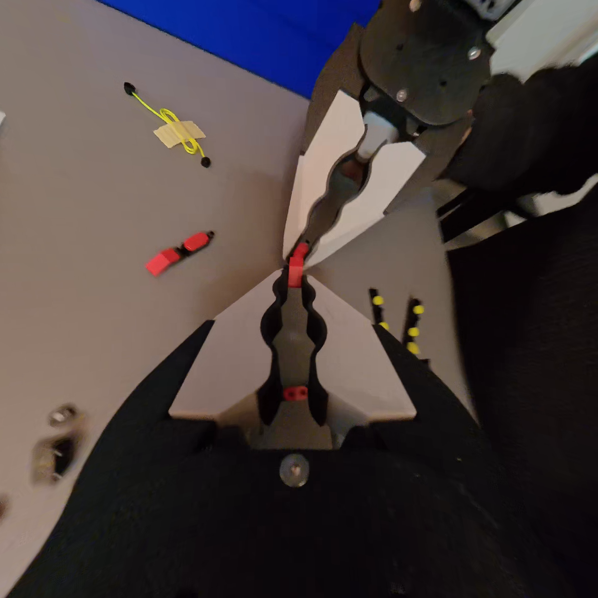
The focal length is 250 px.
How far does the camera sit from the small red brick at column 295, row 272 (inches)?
5.7 in
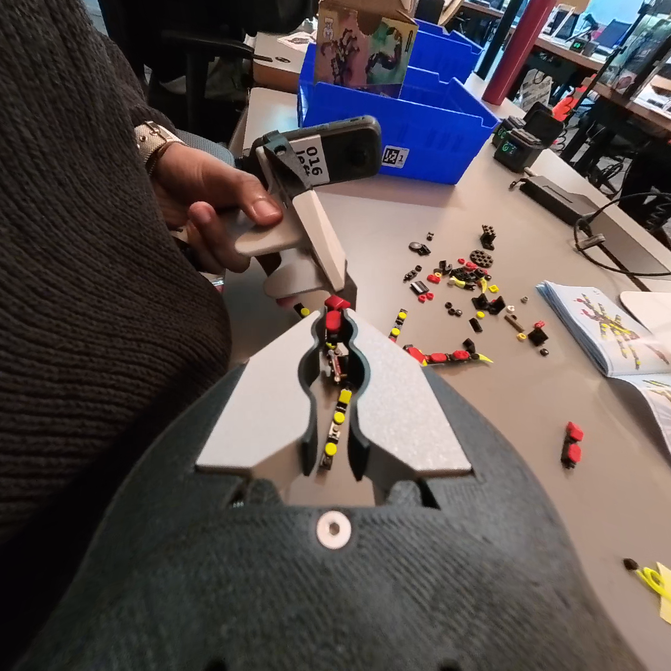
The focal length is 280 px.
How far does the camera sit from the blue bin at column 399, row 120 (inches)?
15.9 in
